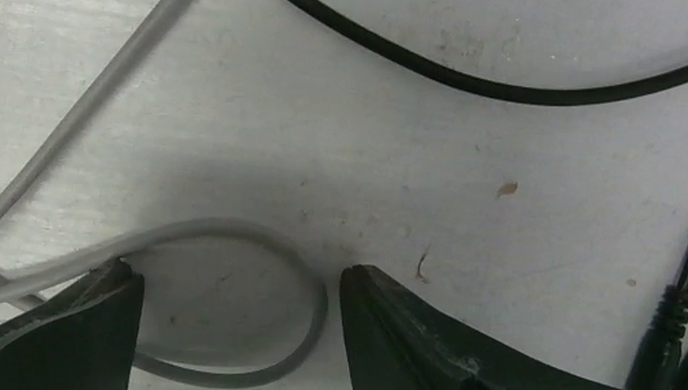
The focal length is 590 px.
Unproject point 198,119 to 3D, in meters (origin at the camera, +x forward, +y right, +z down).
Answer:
(0.137, -0.035, -0.018)

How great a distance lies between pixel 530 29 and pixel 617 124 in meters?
0.032

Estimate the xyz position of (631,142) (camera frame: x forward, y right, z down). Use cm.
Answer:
(15.3, 6.8, -1.3)

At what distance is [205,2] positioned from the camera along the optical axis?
130mm

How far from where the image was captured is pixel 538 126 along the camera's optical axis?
0.149 meters

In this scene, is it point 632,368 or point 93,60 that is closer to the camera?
point 93,60

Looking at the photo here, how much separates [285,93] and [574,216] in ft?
0.257

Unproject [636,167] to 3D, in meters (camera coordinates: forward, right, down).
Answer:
(0.155, 0.070, -0.007)

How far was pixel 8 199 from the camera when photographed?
0.135 meters

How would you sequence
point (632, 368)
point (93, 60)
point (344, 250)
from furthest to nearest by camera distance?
point (632, 368) > point (344, 250) > point (93, 60)

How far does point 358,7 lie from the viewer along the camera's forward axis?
5.34 inches

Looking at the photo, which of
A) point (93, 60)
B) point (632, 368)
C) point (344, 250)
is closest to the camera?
point (93, 60)

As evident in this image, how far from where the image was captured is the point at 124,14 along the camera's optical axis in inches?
5.06

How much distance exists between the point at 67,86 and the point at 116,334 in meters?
0.059

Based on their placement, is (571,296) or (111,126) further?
(571,296)

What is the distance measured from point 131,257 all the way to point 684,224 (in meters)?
0.139

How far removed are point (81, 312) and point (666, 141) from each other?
13.9cm

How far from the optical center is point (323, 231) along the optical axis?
149 mm

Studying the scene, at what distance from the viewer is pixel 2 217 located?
0.138 metres

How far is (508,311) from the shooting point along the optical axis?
16.3cm

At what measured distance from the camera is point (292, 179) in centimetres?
14.5

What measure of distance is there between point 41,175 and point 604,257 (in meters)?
0.143

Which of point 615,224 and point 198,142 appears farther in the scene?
point 615,224
